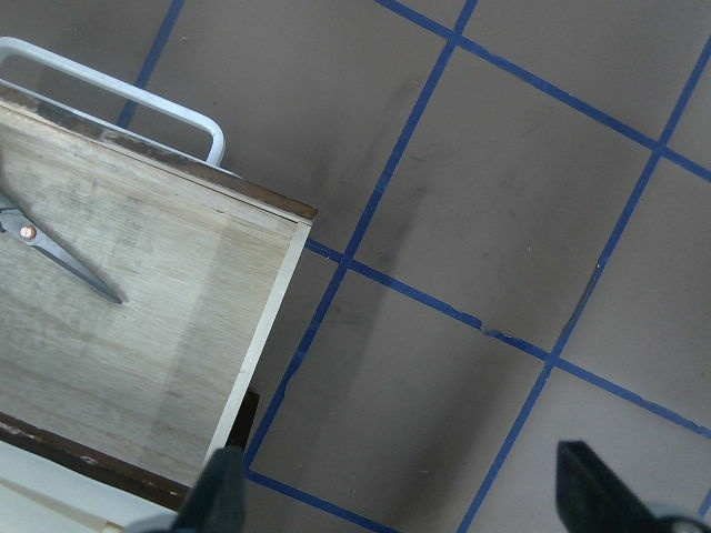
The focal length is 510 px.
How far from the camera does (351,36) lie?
0.489 meters

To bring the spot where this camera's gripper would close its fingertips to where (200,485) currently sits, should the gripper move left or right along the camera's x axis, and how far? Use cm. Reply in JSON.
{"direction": "left", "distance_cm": 4.9}

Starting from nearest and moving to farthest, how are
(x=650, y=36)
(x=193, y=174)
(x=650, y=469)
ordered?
(x=193, y=174) → (x=650, y=36) → (x=650, y=469)

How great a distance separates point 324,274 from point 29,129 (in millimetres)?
270

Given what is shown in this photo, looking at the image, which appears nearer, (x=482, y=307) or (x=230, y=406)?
(x=230, y=406)

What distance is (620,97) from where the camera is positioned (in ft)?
1.684

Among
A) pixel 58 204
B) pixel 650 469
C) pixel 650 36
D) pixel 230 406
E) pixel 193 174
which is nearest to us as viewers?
pixel 193 174

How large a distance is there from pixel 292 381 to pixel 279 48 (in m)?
0.325

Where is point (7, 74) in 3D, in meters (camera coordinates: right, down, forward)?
(-0.328, -0.174, 0.470)

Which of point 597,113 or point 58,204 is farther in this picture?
point 597,113

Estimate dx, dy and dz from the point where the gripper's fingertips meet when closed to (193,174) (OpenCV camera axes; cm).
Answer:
(-11.7, -11.6, 16.4)

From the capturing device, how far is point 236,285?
389 mm

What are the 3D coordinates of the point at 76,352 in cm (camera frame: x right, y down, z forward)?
(-21.2, 6.6, 37.9)

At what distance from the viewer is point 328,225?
1.658 ft

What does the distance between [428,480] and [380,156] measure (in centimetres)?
33.9

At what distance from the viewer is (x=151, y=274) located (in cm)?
38.4

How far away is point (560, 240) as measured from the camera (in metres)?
0.524

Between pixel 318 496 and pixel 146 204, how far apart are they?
0.344m

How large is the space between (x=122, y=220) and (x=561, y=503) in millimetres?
347

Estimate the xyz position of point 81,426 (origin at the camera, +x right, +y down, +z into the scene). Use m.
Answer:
(-0.208, 0.122, 0.380)

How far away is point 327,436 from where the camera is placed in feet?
1.727

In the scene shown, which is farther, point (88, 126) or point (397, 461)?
point (397, 461)

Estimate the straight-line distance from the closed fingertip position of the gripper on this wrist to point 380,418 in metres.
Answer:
0.382

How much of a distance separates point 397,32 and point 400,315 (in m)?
0.276

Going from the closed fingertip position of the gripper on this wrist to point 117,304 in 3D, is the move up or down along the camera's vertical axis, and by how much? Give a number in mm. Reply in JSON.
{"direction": "up", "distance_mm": 29}

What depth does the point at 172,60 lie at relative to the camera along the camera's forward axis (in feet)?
1.574

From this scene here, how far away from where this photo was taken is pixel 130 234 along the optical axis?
38.1 centimetres
